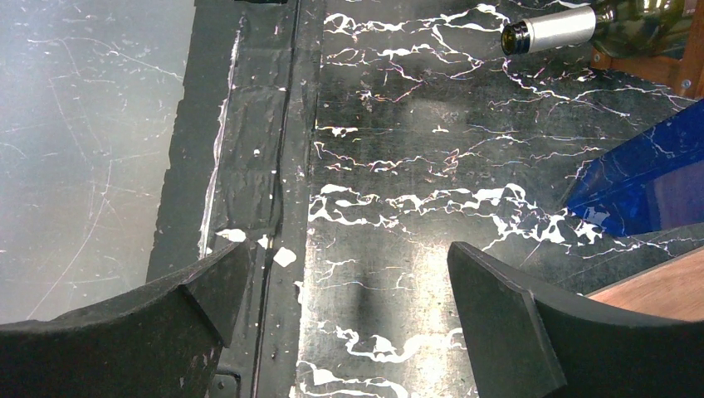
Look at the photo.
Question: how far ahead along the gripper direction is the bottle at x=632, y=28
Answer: 8.5in.

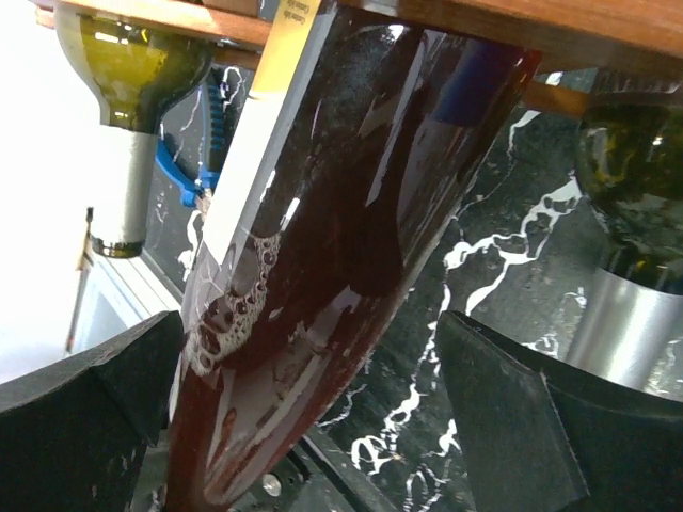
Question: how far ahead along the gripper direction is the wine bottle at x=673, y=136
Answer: 1.3in.

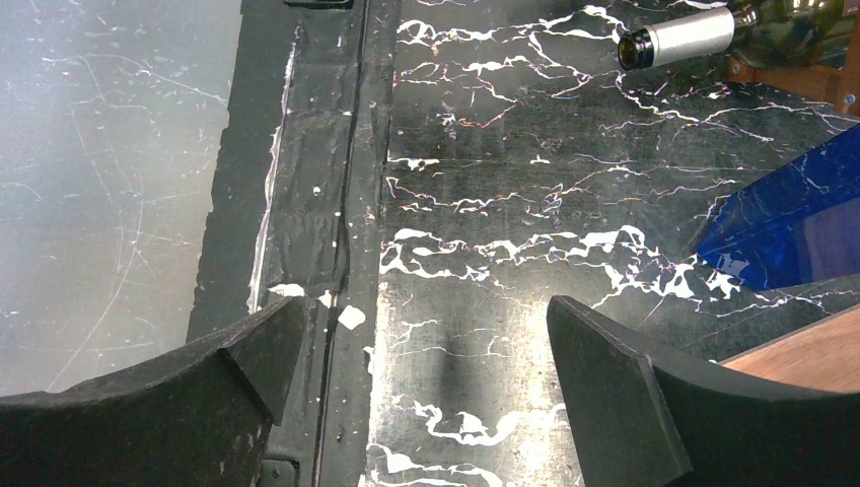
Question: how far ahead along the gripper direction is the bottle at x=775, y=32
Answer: 8.4in.

